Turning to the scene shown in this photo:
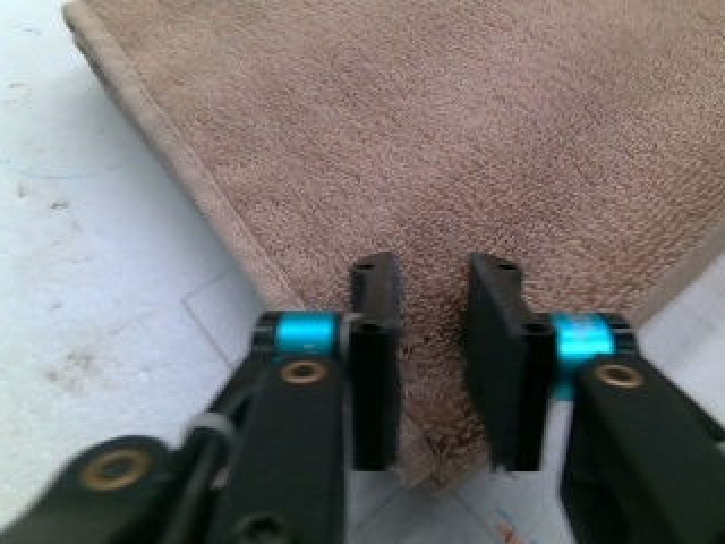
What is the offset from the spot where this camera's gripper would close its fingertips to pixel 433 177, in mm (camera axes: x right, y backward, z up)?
(3, -7, 31)

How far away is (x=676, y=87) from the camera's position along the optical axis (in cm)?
13.9

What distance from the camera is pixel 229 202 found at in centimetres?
11.4

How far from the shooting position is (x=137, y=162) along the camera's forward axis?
0.158m

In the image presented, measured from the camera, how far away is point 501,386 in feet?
0.251

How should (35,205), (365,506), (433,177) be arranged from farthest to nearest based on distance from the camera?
(35,205) → (433,177) → (365,506)

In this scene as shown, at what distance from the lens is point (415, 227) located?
4.34 inches

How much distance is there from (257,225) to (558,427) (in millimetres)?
75

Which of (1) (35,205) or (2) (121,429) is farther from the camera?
(1) (35,205)

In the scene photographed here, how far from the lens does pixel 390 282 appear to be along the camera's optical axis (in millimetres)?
87

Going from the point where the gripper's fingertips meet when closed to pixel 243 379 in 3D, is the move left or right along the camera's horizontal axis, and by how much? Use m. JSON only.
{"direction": "left", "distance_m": 0.033}

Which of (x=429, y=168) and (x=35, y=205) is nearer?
(x=429, y=168)

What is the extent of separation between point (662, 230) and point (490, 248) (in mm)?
40

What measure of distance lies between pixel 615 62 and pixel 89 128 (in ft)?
0.560

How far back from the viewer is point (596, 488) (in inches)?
2.60

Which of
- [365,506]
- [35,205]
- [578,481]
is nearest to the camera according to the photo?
[578,481]

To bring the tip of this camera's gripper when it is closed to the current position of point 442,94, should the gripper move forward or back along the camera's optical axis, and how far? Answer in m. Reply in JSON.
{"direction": "forward", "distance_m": 0.027}

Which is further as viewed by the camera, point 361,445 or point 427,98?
point 427,98

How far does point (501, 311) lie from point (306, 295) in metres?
0.040

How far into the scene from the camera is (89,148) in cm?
16.2

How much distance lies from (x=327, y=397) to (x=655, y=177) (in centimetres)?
10.1

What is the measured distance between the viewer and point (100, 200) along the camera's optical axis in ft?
0.491

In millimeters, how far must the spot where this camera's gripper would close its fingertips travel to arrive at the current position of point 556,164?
49

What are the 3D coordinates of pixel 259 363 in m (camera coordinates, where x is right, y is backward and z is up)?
(-0.016, -0.079, -0.015)

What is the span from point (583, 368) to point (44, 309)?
12.9 centimetres

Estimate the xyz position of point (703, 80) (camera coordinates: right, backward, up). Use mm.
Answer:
(102, -141, 57)

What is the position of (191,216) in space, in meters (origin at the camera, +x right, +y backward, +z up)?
(-0.050, -0.146, 0.016)
